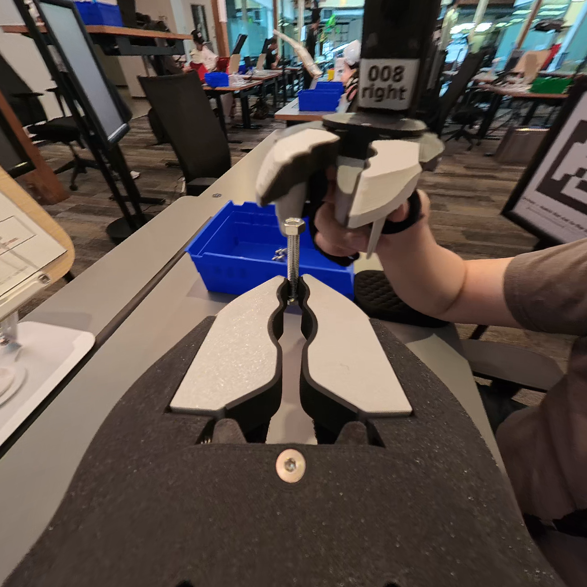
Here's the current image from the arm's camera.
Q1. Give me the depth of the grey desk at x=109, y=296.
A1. about 48.1cm

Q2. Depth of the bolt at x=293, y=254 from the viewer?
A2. about 11.8cm

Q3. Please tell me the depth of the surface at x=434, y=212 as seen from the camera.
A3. about 230.3cm

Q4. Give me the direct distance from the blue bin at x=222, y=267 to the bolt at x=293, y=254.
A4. about 33.3cm

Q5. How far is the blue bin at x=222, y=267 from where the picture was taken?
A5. about 42.6cm

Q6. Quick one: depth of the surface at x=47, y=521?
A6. about 24.7cm

